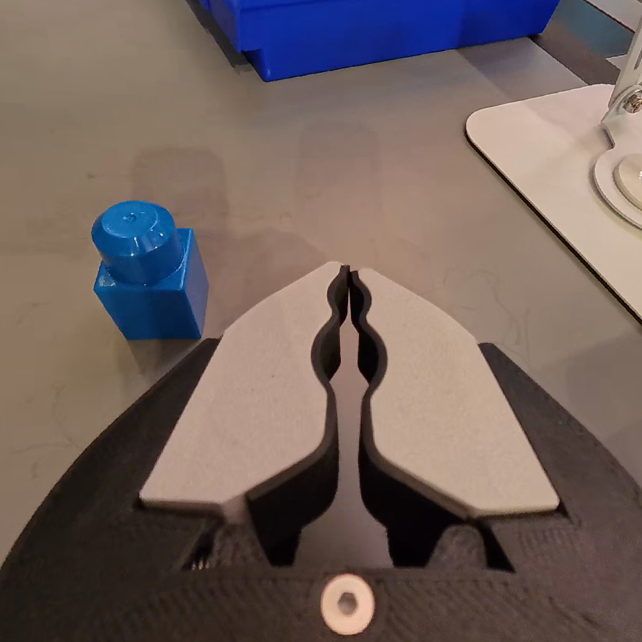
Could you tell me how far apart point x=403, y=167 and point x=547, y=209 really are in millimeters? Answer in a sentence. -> It's about 89 mm.
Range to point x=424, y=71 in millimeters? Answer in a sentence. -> It's about 324 mm away.
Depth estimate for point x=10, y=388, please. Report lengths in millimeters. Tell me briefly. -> 181 mm, roughly.
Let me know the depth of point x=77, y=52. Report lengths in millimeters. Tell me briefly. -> Around 306 mm.
